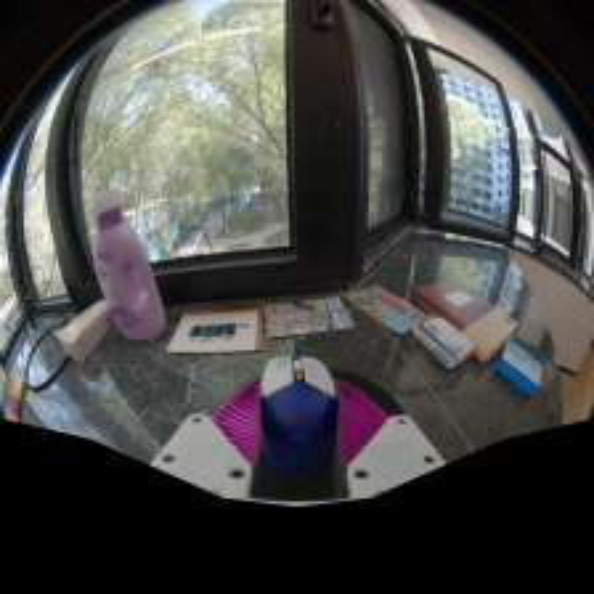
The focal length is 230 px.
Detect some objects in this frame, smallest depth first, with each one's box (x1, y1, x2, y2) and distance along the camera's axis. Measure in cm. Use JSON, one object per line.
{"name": "purple plastic bottle", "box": [93, 191, 167, 339], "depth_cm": 29.9}
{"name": "white box", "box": [411, 318, 475, 369], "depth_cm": 31.7}
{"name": "dark red box", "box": [411, 281, 493, 331], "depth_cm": 36.8}
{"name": "white picture card", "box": [167, 308, 263, 353], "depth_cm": 38.4}
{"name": "colorful paper card", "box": [347, 284, 427, 334], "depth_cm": 41.0}
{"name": "colorful paper card", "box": [265, 297, 355, 337], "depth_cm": 41.6}

